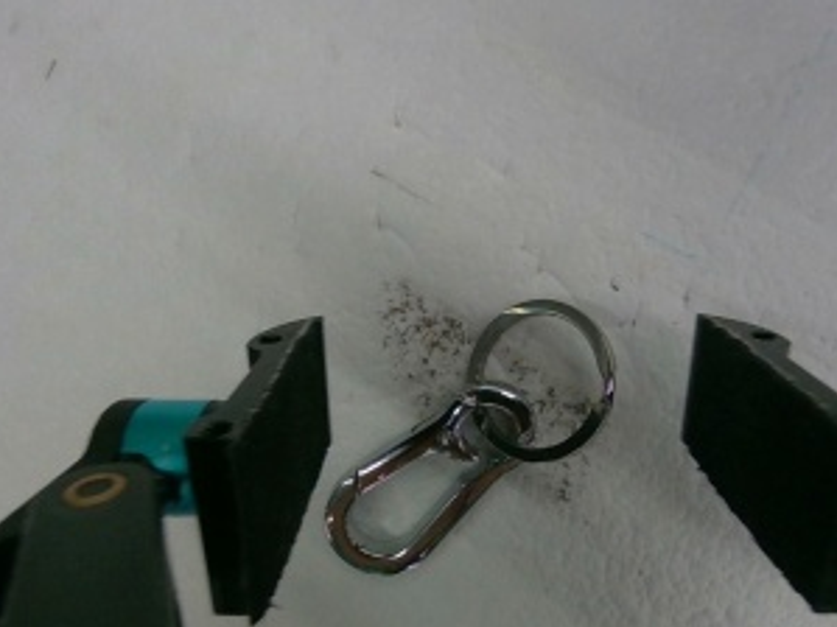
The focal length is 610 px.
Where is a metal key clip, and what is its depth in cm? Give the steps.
Pixel: (480, 432)
Endpoints: (357, 564), (594, 327)
Size in pixels = sqrt((594 - 357)^2 + (564 - 327)^2) = 335 px
Physical size: about 6.8 cm
Depth = focal length * physical size / size in pixels = 610 * 6.8 / 335 = 12.4 cm
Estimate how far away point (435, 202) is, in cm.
12.4
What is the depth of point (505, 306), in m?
0.122
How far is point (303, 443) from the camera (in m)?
0.089
